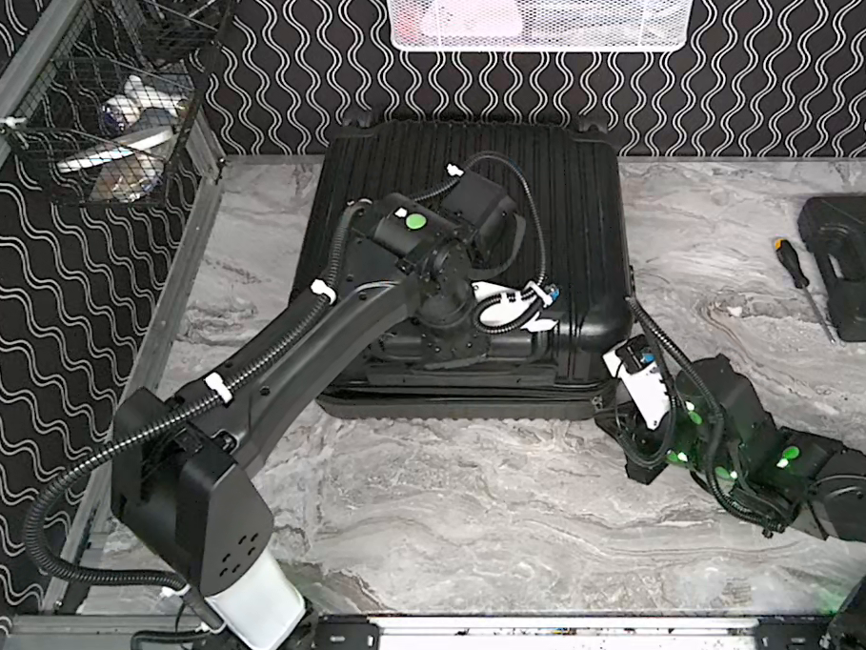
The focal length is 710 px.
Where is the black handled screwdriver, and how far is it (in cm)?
(789, 255), 108.2 cm
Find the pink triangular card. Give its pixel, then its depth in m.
(477, 1), 0.885 m
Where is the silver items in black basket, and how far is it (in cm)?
(137, 124), 87.2 cm
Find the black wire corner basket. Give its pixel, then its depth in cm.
(103, 109), 85.6 cm
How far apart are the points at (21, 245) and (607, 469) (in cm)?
73.1
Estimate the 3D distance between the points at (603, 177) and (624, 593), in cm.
49.1
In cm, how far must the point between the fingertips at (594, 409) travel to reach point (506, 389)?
10.6
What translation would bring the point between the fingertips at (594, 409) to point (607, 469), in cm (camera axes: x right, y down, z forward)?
2.3, 9.0, 5.9
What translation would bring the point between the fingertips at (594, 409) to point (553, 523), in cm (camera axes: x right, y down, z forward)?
-4.6, 14.0, 1.5
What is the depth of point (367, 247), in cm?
54.2
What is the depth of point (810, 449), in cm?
63.6
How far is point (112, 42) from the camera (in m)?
0.996
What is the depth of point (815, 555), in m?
0.828
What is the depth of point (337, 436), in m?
0.918
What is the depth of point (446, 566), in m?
0.819
